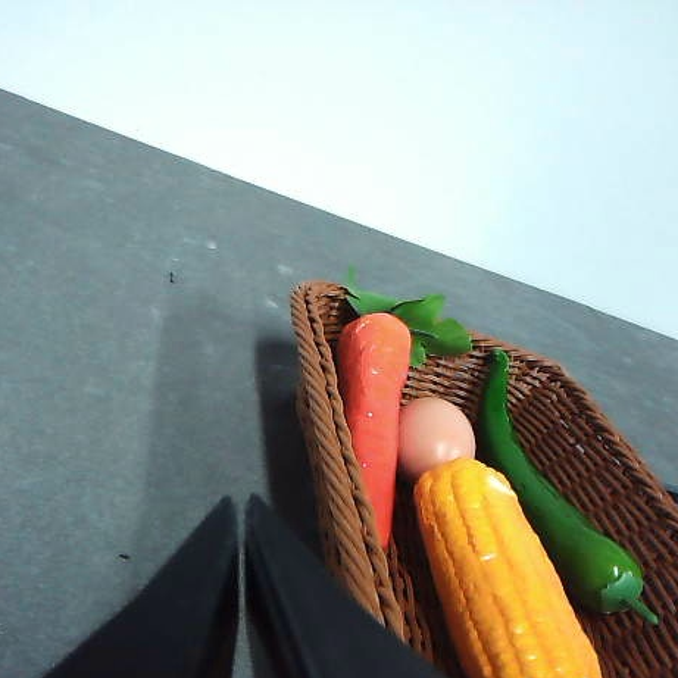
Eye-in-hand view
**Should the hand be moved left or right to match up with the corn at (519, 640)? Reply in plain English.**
The corn is positioned to the gripper's right.

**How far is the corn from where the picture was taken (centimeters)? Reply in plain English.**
Judging by eye, the corn is 23.5 centimeters from the camera.

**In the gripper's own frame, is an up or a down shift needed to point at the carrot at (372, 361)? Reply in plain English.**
For pointing at the carrot at (372, 361), the required vertical shift in the gripper's own frame is down.

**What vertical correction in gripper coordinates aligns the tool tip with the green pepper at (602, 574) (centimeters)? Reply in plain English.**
In the tool frame, the vertical correction needed to align with the green pepper at (602, 574) is 12.7 centimeters down.

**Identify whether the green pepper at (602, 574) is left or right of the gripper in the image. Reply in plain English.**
Aligning the TCP with the green pepper requires a shift to the right.

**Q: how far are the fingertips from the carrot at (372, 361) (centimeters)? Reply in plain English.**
From the fingertips, the distance to the carrot at (372, 361) comes to 24.1 centimeters.

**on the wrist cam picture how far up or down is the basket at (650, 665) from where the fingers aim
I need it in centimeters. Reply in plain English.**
The up/down move of the end effector in its own frame that lines it up with the basket is 15.9 centimeters down.

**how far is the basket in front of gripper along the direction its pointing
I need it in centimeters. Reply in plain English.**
Along where the gripper points, the separation between its tips and the basket is 12.1 centimeters.

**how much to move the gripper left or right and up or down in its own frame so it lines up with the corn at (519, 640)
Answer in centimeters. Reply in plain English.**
To center the corn at (519, 640) on the tool axis, the gripper moves 9.6 centimeters right and 10.5 centimeters down.

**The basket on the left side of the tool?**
no

